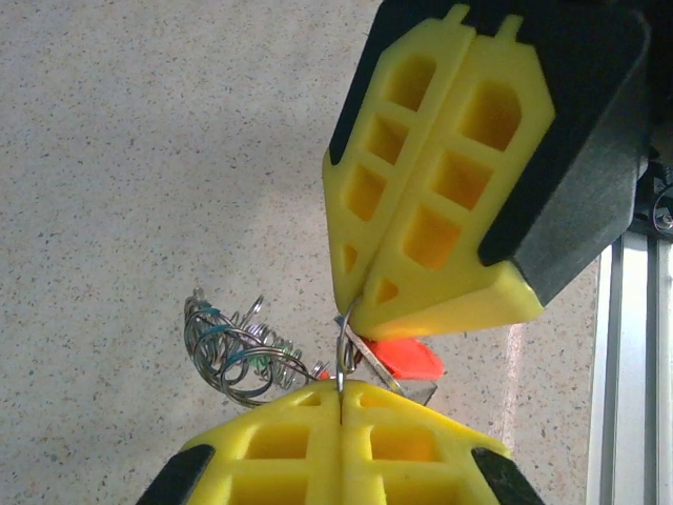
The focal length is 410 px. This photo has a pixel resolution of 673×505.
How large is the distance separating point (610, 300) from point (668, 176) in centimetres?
12.4

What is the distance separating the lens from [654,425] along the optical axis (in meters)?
0.29

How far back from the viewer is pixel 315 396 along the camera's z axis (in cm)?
8.2

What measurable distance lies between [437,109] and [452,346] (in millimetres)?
263

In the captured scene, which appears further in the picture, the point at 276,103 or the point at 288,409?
the point at 276,103

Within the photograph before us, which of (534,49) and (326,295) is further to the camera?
(326,295)

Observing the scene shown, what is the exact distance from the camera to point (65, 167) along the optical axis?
355 mm

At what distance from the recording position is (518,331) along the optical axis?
0.32 meters

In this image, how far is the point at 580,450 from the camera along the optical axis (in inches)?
11.27

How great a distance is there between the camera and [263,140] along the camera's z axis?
1.218 feet

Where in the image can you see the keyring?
(342, 350)

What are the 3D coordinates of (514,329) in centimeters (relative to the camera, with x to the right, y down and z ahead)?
(13.8, 6.0, 31.6)

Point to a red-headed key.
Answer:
(407, 359)

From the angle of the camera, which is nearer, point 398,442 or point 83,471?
point 398,442

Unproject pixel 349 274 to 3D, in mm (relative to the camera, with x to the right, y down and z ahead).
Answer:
(3, 5, 90)

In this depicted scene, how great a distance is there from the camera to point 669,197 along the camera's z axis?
0.34 m

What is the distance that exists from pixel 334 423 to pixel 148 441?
0.27 meters

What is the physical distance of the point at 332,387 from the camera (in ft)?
0.28

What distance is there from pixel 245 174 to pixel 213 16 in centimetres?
19.7
